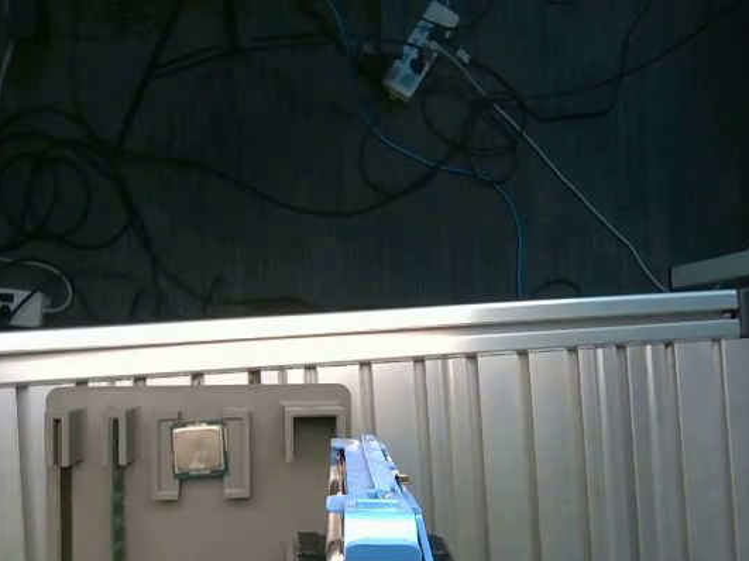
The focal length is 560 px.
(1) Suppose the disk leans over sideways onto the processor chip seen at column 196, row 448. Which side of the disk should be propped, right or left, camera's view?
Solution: left
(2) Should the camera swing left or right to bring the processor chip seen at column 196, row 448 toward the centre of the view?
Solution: left
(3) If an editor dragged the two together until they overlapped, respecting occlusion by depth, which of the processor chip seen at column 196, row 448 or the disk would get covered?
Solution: the processor chip
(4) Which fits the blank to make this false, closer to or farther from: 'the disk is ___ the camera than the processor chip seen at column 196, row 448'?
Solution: farther from
